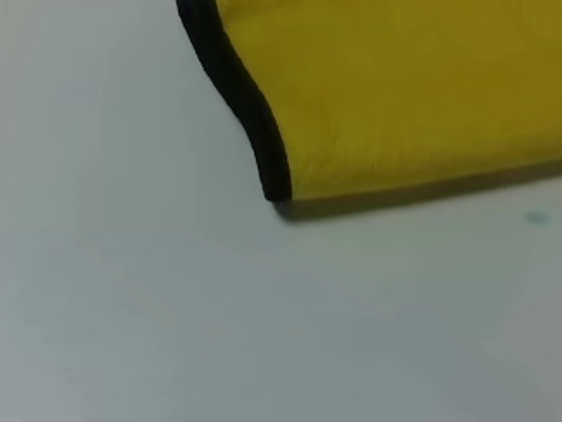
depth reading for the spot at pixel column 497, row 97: 0.38 metres
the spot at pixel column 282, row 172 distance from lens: 0.37 metres
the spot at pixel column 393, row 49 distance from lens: 0.40 metres
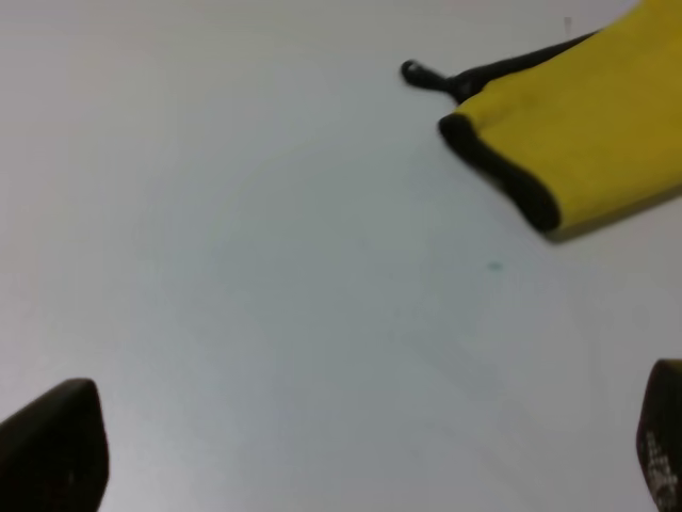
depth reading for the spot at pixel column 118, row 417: 0.34 metres
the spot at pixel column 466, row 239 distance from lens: 0.41 metres
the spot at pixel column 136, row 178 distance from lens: 0.44 metres
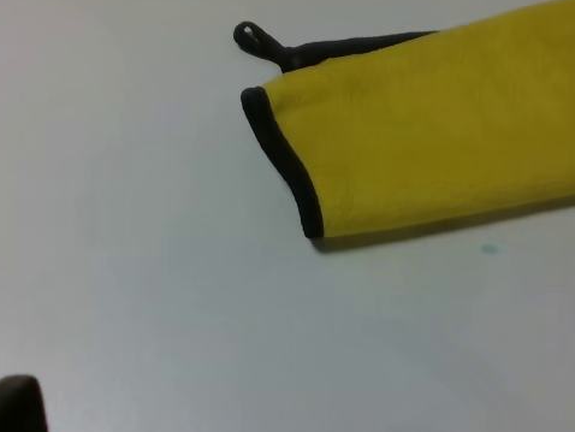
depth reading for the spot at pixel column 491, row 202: 0.38 metres
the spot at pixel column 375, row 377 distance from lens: 0.34 metres
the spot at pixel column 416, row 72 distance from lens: 0.41 metres
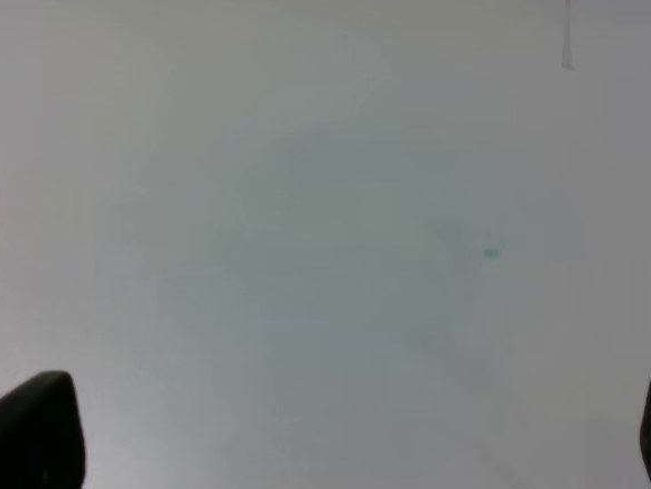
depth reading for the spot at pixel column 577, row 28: 0.52 metres
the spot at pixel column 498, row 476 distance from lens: 0.31 metres
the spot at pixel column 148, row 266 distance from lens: 0.39 metres
